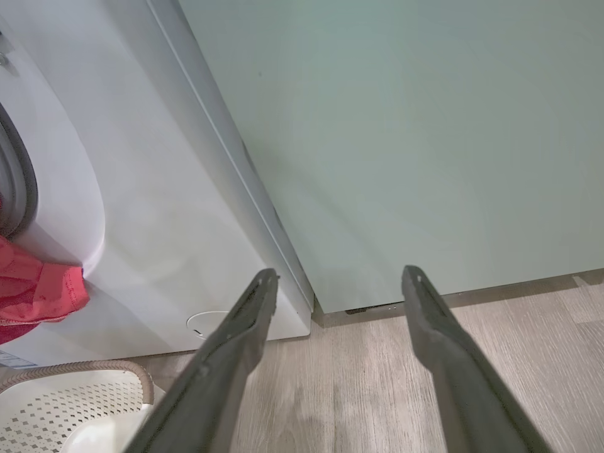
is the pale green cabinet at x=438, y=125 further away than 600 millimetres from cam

nope

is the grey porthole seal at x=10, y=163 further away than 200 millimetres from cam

yep

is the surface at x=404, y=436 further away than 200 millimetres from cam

yep

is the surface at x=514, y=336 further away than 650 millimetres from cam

nope

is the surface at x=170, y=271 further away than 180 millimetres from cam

yep

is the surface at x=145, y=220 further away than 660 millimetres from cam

nope

